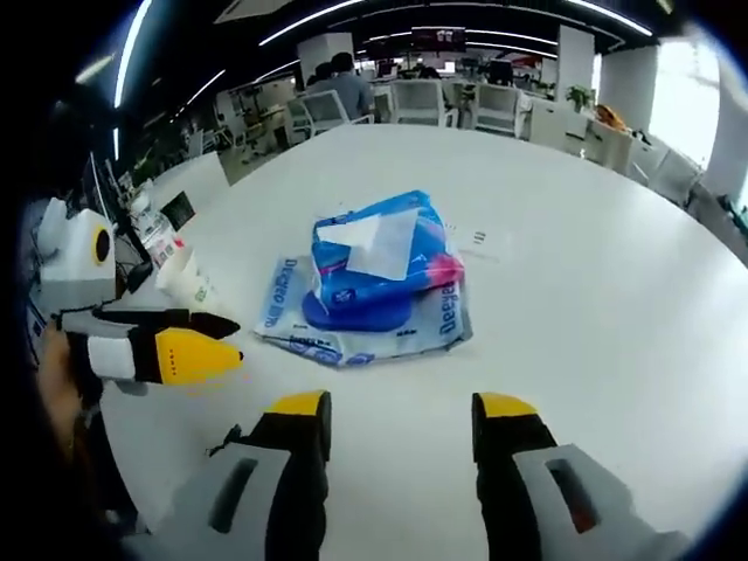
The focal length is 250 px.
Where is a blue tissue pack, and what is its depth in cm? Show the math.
Position in the image: (382, 251)
Edges: (315, 274), (444, 233)
Apparent size = √((444 − 315)² + (274 − 233)²) = 135 px
Physical size ≈ 12.3 cm
Distance = focal length × physical size ÷ apparent size = 250 × 12.3 ÷ 135 = 22.8 cm
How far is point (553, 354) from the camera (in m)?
0.183
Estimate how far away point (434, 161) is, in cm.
41.8
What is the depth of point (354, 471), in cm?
14.5
